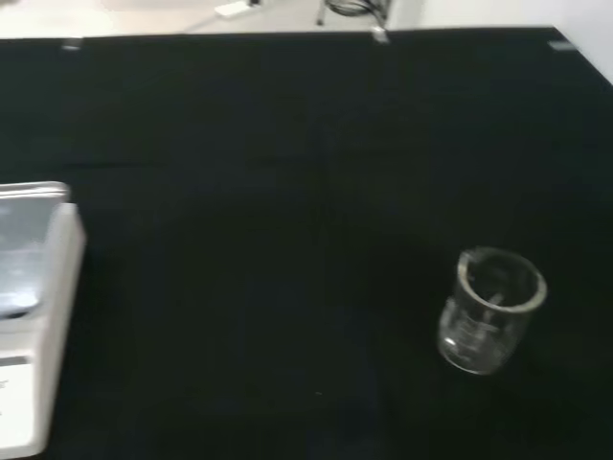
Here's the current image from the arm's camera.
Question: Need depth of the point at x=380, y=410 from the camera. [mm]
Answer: 492

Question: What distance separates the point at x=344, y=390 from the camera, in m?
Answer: 0.503

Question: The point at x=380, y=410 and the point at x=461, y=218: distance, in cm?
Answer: 26.7

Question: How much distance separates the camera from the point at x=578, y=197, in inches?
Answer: 27.9

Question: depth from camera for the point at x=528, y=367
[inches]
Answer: 20.9

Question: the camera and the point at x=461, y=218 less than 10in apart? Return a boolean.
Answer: false

